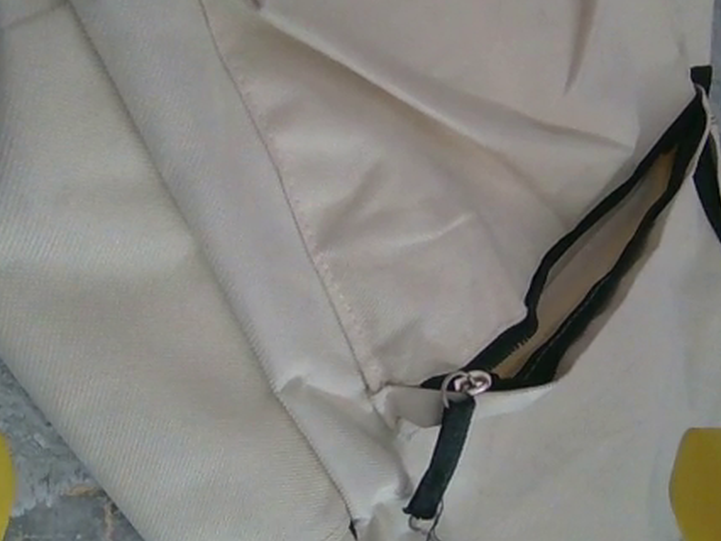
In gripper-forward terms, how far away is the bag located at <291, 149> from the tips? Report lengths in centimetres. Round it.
About 10 centimeters
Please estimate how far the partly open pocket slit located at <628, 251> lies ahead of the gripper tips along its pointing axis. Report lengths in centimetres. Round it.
About 17 centimeters
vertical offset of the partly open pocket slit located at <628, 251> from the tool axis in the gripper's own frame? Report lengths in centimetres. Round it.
6 centimeters down
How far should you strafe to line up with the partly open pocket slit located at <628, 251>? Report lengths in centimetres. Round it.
12 centimeters to the right
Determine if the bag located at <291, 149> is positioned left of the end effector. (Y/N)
Y
